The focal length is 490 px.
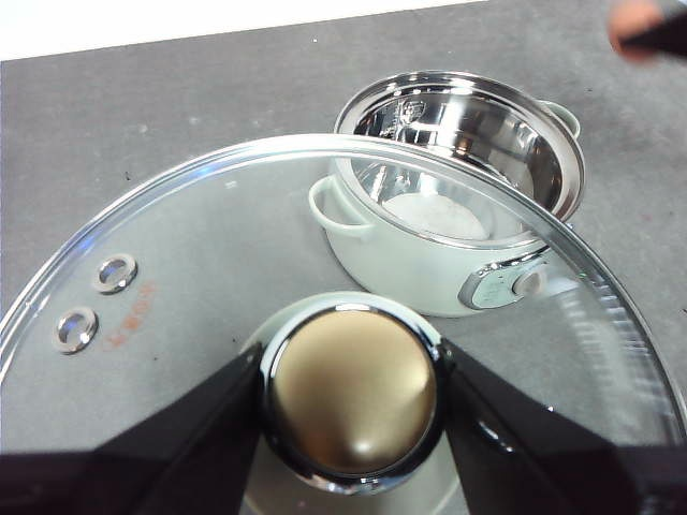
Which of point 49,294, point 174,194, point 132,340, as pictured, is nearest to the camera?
point 49,294

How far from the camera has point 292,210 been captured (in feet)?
1.869

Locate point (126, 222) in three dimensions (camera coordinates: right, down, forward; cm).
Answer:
(-8.8, -1.4, 19.1)

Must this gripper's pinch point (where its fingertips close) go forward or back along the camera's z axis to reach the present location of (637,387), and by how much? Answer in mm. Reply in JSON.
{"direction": "forward", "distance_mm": 34}

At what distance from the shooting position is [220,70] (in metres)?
0.712

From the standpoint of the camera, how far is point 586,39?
84.5cm

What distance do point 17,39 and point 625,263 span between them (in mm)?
841

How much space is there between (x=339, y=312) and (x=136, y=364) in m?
0.401

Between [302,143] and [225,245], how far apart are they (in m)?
0.364

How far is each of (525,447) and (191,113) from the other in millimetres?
672

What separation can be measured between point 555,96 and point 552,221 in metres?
0.646

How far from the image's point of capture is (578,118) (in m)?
0.714

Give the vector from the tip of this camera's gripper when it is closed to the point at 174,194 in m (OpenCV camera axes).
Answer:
(-0.078, -0.055, 0.083)

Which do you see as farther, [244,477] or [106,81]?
[106,81]

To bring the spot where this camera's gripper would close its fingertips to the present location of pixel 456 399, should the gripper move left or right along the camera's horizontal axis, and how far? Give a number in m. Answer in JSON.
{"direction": "right", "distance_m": 0.020}

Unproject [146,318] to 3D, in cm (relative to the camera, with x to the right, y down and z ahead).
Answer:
(-19.9, 5.8, 47.4)

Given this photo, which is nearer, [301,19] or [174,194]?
[174,194]

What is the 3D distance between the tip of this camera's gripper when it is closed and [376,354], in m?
0.034

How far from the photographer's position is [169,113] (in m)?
0.650

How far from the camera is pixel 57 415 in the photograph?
41.6cm

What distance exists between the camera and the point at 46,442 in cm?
40.3

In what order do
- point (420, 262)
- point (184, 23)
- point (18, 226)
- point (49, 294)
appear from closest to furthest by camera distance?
point (49, 294) < point (420, 262) < point (18, 226) < point (184, 23)

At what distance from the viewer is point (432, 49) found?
791 mm

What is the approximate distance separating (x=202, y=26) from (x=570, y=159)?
0.583 metres

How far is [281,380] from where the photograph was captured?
9.9 cm

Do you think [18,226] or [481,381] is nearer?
[481,381]

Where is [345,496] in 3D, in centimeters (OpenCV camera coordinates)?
(-0.1, 4.8, 9.9)
